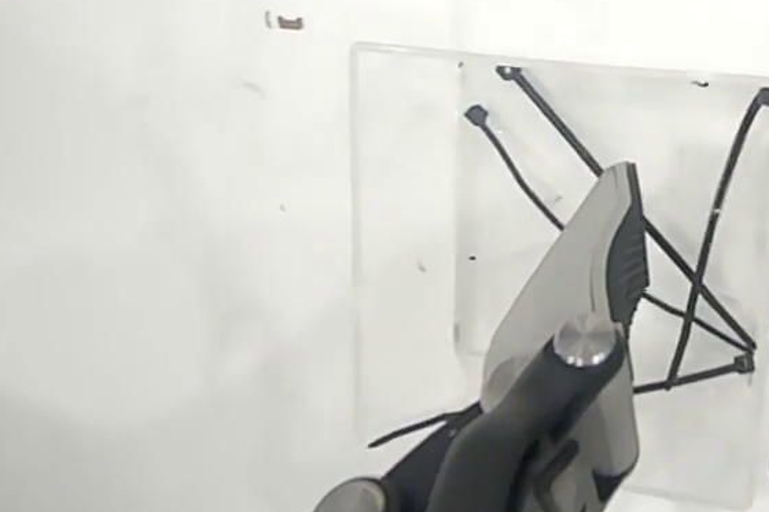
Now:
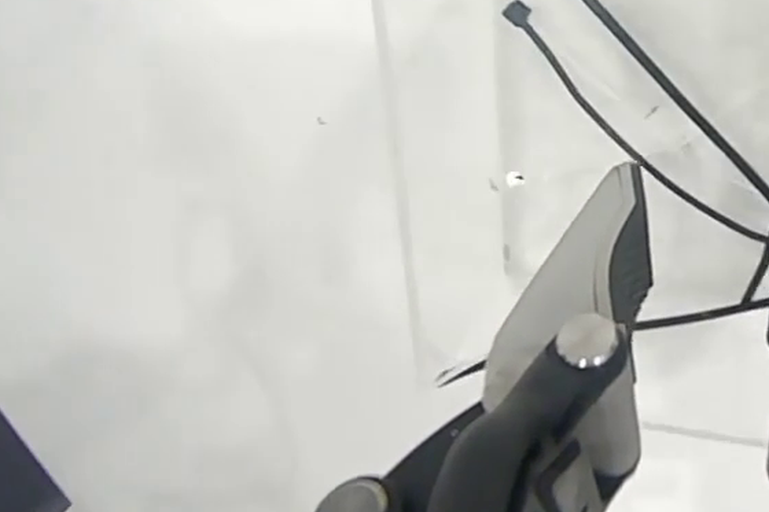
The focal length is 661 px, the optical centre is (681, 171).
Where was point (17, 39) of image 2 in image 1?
[44, 137]
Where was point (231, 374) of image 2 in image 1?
[185, 462]
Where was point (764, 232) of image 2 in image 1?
[683, 309]
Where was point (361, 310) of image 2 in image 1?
[313, 394]
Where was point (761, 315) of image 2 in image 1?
[680, 392]
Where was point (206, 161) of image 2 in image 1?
[190, 247]
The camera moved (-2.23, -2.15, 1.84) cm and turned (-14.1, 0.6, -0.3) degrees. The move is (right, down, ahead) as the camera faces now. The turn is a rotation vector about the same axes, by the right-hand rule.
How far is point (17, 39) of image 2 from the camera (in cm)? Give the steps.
Match in image 1: (44, 137)
Lens distortion: too large to triangulate
Depth ≈ 15.5 cm
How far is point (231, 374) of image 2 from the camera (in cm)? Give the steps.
Match in image 1: (185, 462)
Lens distortion: too large to triangulate
Depth ≈ 19.6 cm
